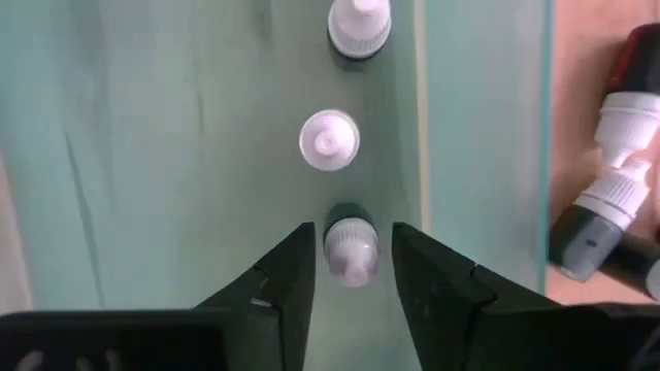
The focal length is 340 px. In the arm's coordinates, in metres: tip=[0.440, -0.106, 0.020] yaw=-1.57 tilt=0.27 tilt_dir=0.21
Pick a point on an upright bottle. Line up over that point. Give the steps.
Upright bottle: pixel (350, 247)
Going straight down, the gripper lands at: (360, 239)
Error right in the picture ~ -0.003 m
Error up in the picture ~ 0.001 m
Picture right, in the arm's axes = (cos(yaw), sin(yaw)) = (cos(-1.57), sin(-1.57)) = (0.001, -1.000)
Picture up, in the arm's axes = (-sin(yaw), cos(yaw)) = (1.000, 0.001)
Move = error right * picture right + error up * picture up = -0.003 * (0.001, -1.000) + 0.001 * (1.000, 0.001) = (0.001, 0.003) m
Goal = tip + move = (0.440, -0.106) + (0.001, 0.003) = (0.441, -0.103) m
Length of the move = sqrt(0.001**2 + 0.003**2) = 0.003 m
Already lined up (within 0.02 m)? 0.003 < 0.02, so yes
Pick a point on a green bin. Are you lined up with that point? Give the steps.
Green bin: pixel (155, 155)
Going straight down, the gripper lands at: (360, 239)
Error right in the picture ~ -0.081 m
Error up in the picture ~ 0.026 m
Picture right, in the arm's axes = (cos(yaw), sin(yaw)) = (cos(-1.57), sin(-1.57)) = (0.001, -1.000)
Picture up, in the arm's axes = (-sin(yaw), cos(yaw)) = (1.000, 0.001)
Move = error right * picture right + error up * picture up = -0.081 * (0.001, -1.000) + 0.026 * (1.000, 0.001) = (0.026, 0.081) m
Goal = tip + move = (0.440, -0.106) + (0.026, 0.081) = (0.466, -0.025) m
Length of the move = sqrt(0.026**2 + 0.081**2) = 0.085 m
Lined up (within 0.02 m)? 0.085 >= 0.02, so no
